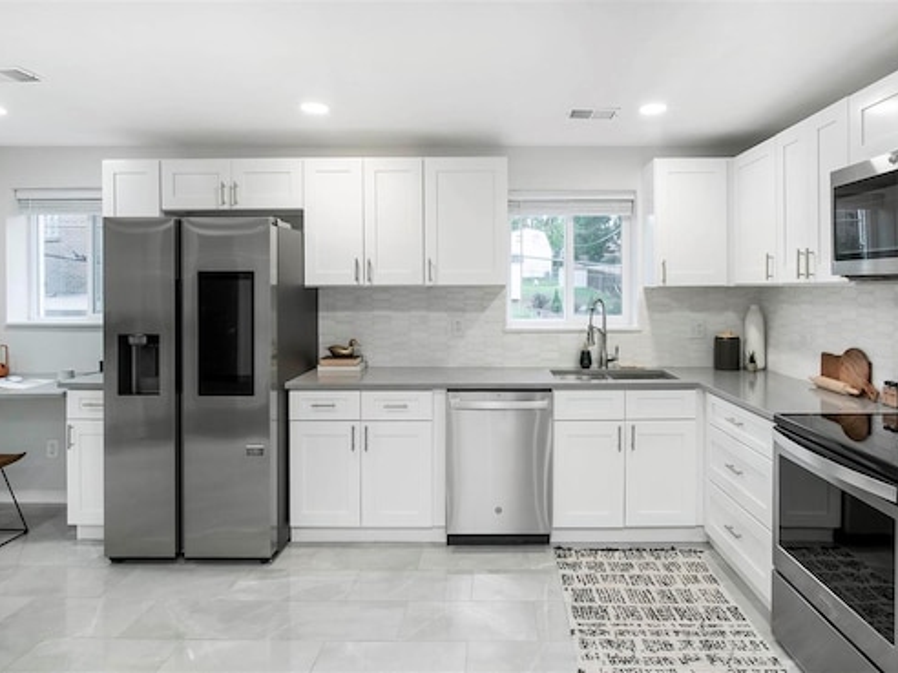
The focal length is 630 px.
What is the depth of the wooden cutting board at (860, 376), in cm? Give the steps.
Edge pixels: (856, 347), (867, 398)
Actual span ~ 25.3 cm
Apparent span = sqrt((867 - 856)**2 + (398 - 347)**2) = 52 px
Distance from the camera = focal length * actual span / apparent span = 630 * 25.3 / 52 = 306.5 cm
